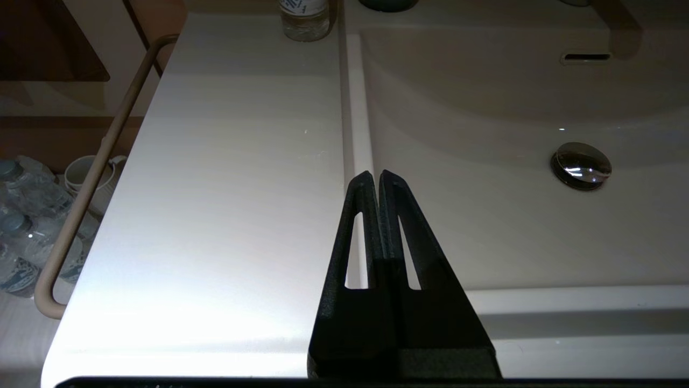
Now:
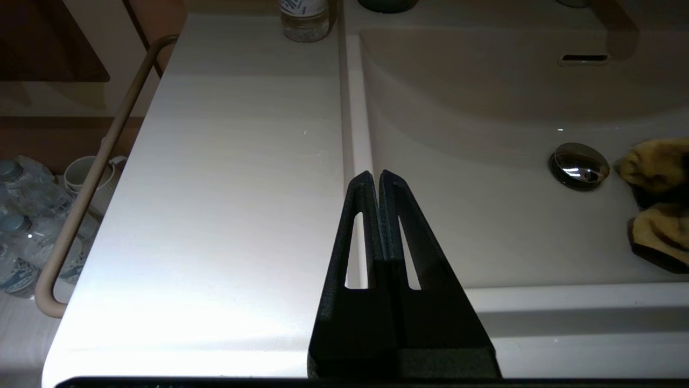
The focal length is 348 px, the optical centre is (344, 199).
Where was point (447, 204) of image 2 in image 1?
[448, 204]
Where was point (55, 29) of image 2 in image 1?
[55, 29]
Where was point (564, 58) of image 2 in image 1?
[566, 57]
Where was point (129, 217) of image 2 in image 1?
[129, 217]
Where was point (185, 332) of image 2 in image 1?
[184, 333]
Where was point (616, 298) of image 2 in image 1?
[618, 300]
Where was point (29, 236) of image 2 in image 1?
[29, 236]
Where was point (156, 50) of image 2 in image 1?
[156, 50]
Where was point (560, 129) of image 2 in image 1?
[561, 129]
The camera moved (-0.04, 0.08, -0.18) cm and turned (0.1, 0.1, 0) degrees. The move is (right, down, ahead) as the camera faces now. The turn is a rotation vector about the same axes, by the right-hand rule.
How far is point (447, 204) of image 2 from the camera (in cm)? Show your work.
In image 1: (448, 204)
Lens distortion: small
Corrected for the turn = (448, 204) rotated by (-0.1, -0.1, 0) degrees = (447, 205)
Parallax in y = 205 − 204 = 1 px, too small to triangulate
Estimated depth ≈ 39.5 cm
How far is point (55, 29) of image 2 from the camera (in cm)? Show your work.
In image 1: (55, 29)
Lens distortion: small
Corrected for the turn = (55, 29) rotated by (-0.1, -0.1, 0) degrees = (54, 30)
Parallax in x = 54 − 55 = -1 px, too small to triangulate
Estimated depth ≈ 47.4 cm
